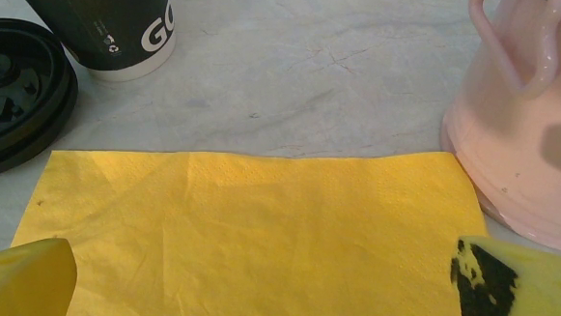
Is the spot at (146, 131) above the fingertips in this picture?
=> Yes.
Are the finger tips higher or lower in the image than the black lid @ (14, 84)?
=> Lower.
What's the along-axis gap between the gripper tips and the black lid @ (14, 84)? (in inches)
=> 4.9 in.
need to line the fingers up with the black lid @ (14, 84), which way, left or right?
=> Left.
